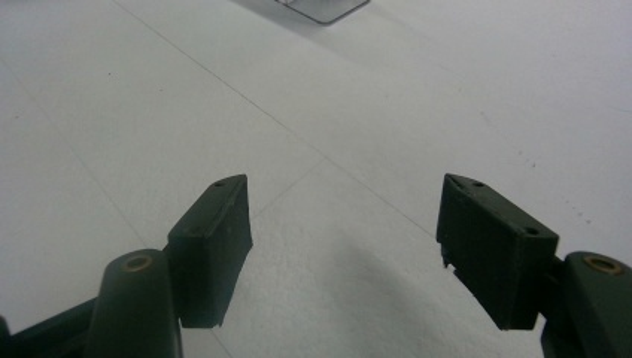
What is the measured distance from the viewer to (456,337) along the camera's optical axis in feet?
0.403

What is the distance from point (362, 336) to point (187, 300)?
79 mm

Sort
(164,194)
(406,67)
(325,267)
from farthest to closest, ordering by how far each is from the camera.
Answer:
(406,67) > (164,194) > (325,267)

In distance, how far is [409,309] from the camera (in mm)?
129

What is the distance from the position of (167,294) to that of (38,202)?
152mm

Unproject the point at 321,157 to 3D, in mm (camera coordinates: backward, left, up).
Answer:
(-173, -3, 11)

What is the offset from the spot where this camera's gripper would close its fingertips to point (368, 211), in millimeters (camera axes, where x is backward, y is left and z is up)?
(-42, -17, -9)

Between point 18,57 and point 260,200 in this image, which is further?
point 18,57

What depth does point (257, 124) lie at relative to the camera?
18.8 cm

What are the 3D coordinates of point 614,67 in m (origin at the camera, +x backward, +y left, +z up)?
(-0.214, -0.198, 0.073)

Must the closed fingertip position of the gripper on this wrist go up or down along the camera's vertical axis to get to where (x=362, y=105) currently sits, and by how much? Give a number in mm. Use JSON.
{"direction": "up", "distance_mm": 51}

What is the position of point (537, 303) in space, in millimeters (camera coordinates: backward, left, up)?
(-69, -48, -27)

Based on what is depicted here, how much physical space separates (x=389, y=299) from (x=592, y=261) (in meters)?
0.079

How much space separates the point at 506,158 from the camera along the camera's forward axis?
0.563 ft

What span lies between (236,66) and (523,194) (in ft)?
0.614

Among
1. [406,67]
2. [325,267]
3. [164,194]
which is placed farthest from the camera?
[406,67]

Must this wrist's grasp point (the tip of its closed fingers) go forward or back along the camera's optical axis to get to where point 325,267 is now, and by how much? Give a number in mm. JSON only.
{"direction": "forward", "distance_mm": 27}

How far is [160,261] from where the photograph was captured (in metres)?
0.065

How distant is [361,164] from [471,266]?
3.68 inches

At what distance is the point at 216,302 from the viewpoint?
70 mm

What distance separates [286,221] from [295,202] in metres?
0.011

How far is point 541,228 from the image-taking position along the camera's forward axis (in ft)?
0.225

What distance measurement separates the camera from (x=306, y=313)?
0.422 ft

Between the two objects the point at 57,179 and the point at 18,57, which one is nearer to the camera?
the point at 57,179

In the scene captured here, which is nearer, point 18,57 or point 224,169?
point 224,169

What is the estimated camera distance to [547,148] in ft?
0.575

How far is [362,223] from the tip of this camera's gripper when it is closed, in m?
0.043
